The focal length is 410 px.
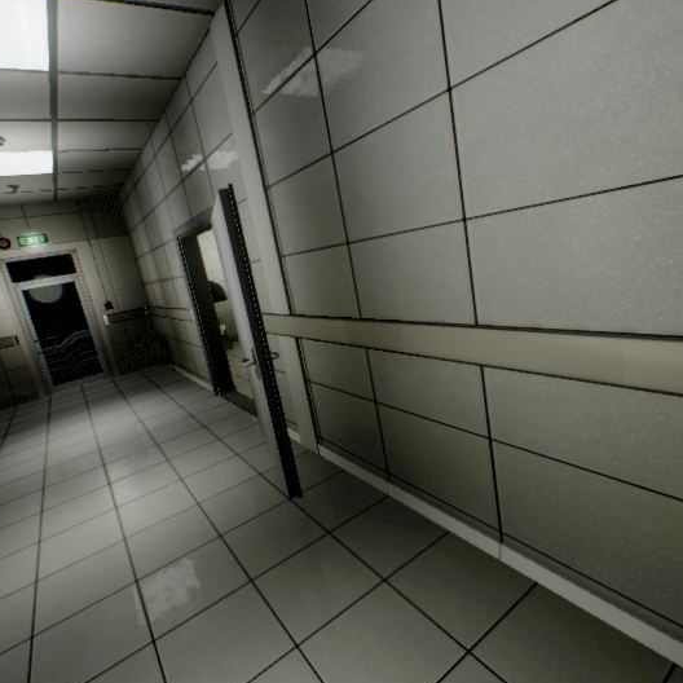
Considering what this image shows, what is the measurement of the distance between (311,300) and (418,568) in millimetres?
1731

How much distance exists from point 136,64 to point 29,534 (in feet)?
12.1

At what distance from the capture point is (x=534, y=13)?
4.23 ft

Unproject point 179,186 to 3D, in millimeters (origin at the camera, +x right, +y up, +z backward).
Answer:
(-1809, 1715, -4546)

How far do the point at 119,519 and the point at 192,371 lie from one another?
373 centimetres

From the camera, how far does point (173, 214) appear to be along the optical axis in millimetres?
4990

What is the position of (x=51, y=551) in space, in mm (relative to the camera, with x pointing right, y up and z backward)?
(-1956, -1414, -2736)

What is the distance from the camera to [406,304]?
2.11 metres

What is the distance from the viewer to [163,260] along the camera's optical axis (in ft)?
19.9

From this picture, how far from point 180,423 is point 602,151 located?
460cm

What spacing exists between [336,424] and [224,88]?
2599 millimetres

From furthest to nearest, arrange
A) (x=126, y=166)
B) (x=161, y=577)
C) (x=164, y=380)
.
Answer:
(x=164, y=380) > (x=126, y=166) > (x=161, y=577)

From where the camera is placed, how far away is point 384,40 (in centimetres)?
177

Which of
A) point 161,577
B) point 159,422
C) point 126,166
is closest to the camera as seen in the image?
point 161,577

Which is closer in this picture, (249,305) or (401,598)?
(401,598)

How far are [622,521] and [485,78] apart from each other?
65.0 inches

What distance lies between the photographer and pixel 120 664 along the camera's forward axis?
1.83m

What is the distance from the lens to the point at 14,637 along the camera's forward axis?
2076mm

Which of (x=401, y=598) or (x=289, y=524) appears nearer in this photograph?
(x=401, y=598)

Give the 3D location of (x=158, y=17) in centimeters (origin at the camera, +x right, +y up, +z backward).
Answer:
(-122, 215, -271)

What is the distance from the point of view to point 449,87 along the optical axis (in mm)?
1589

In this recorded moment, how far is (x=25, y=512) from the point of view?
3.31 metres

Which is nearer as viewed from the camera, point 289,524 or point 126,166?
point 289,524
